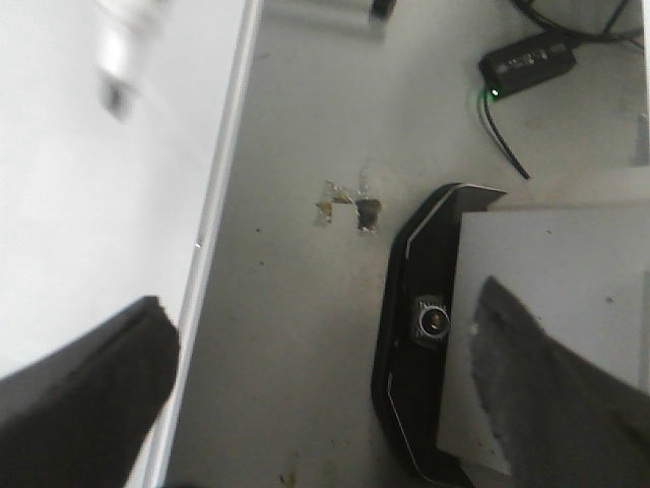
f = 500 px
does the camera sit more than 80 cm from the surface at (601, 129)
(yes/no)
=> yes
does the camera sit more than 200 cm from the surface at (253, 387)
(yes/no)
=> no
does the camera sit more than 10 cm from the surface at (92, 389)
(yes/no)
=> no
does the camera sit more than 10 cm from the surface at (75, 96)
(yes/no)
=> yes
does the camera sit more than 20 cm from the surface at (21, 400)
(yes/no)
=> no
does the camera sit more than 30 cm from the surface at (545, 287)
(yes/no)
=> yes
